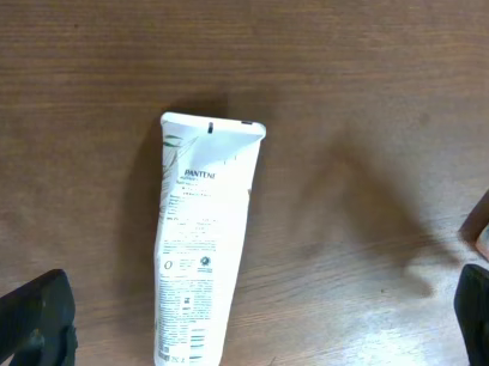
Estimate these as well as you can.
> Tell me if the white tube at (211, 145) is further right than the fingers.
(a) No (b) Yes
a
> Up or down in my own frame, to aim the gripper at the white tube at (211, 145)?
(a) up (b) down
b
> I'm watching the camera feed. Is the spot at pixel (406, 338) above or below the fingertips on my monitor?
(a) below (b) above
a
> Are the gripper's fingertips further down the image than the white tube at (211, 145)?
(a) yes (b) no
a
